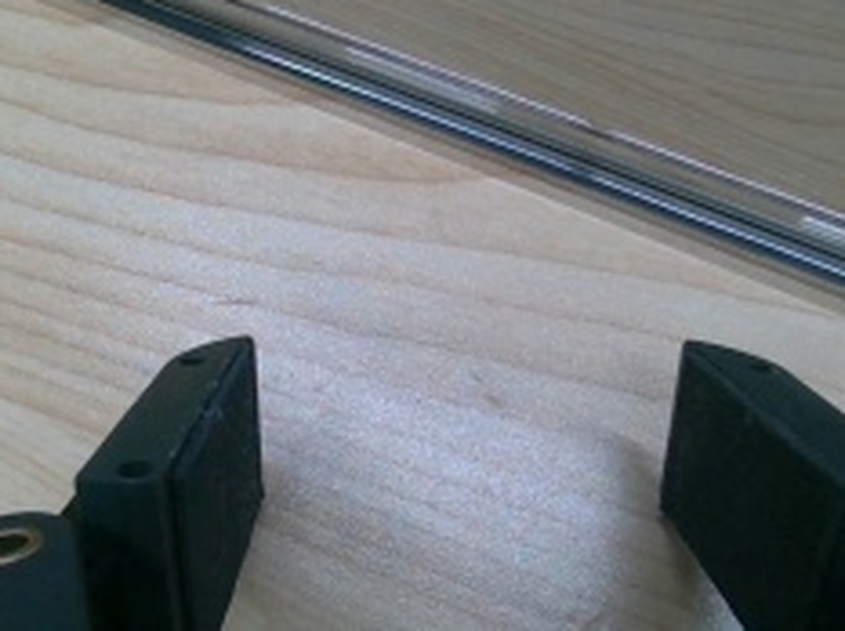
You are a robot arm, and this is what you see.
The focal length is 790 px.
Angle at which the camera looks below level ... 56 degrees
